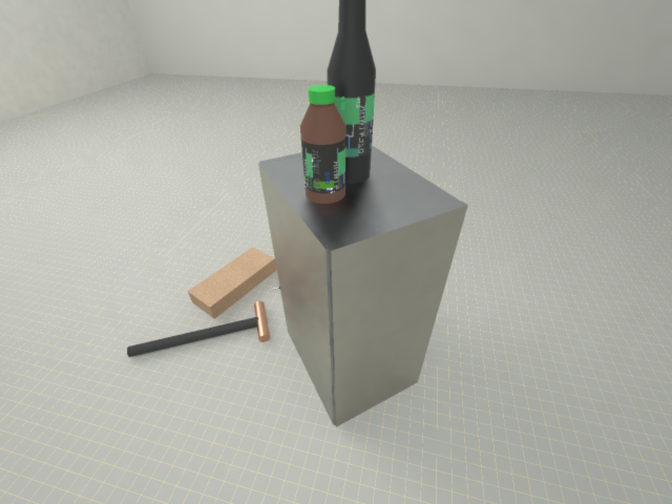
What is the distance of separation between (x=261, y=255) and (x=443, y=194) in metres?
0.636

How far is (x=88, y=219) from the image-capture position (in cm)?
119.4

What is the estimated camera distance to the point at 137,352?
2.420 feet

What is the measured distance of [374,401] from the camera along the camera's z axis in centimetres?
64.1

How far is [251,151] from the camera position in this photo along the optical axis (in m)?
1.662

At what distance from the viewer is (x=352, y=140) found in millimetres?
421

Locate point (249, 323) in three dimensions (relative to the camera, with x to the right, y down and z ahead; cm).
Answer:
(-21.1, 17.5, 79.1)

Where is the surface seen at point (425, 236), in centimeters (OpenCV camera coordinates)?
(11.3, -1.9, 41.0)

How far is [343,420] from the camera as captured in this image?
2.046 feet

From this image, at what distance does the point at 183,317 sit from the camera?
2.745ft

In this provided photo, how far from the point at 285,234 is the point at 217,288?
43.6cm

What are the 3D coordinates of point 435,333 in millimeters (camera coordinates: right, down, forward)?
(241, 197, 789)

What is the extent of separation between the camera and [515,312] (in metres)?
0.835

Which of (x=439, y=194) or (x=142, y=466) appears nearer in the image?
(x=439, y=194)

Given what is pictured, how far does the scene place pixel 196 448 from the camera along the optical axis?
599mm

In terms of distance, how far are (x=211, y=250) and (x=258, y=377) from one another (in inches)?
19.60

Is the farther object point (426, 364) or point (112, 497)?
point (426, 364)

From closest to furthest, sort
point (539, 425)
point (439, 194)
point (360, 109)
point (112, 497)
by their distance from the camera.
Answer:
point (360, 109), point (439, 194), point (112, 497), point (539, 425)

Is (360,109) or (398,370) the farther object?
(398,370)

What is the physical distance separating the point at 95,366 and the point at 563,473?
958mm

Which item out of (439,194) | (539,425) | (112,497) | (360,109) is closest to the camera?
(360,109)

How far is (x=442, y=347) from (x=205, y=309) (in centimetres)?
59.4

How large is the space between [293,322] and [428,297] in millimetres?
304
